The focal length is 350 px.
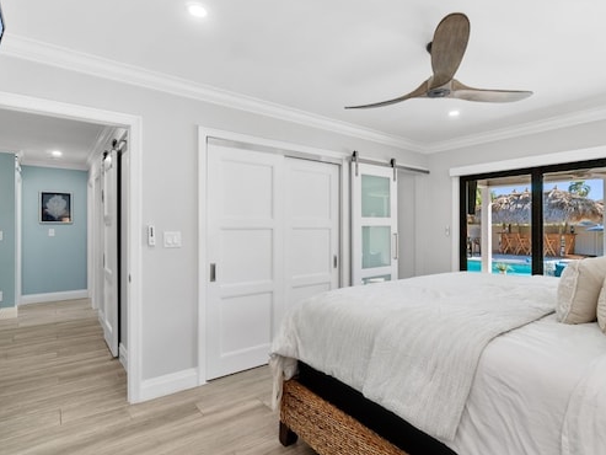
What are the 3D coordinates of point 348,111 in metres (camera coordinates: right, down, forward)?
(0.48, -1.19, 3.51)

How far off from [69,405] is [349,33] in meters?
3.27

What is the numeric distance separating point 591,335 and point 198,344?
2.73 m

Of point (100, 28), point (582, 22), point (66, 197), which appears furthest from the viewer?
point (66, 197)

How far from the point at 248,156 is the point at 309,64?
1.09 metres

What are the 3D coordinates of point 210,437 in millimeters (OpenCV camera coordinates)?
(-570, 1321, 2259)

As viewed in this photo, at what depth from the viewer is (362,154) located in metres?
4.18

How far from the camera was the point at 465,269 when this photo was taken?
14.9 feet

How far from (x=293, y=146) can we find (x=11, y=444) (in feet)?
9.87

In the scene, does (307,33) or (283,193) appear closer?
(307,33)

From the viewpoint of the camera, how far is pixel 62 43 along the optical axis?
2.39 metres

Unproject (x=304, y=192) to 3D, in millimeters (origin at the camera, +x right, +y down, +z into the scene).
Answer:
(28, -377, 3730)

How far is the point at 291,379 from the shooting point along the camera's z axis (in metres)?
2.08

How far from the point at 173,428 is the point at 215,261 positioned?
1279 mm

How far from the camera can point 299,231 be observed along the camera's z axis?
12.1 feet

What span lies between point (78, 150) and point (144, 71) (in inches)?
131

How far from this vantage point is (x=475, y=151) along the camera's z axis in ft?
14.1

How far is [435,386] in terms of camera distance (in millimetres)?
1253

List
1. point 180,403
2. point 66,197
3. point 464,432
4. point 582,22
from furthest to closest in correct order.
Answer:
point 66,197
point 180,403
point 582,22
point 464,432

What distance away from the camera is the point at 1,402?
110 inches

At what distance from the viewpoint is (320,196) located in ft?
12.6

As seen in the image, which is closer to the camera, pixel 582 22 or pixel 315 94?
pixel 582 22

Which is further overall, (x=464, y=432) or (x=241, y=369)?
(x=241, y=369)
